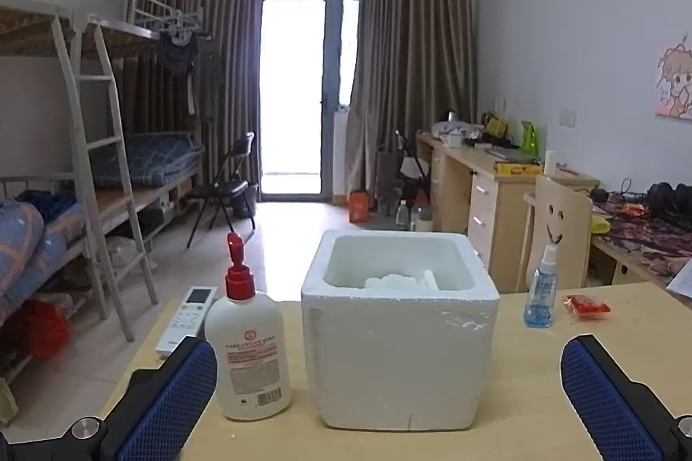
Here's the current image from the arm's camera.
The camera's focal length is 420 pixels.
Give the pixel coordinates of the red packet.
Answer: (586, 306)
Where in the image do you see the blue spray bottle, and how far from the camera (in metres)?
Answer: (539, 286), 0.589 m
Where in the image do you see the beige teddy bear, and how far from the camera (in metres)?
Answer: I don't see a beige teddy bear.
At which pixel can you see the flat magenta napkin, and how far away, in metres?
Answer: I can't see the flat magenta napkin here.
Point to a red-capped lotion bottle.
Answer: (250, 356)
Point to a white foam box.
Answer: (400, 356)
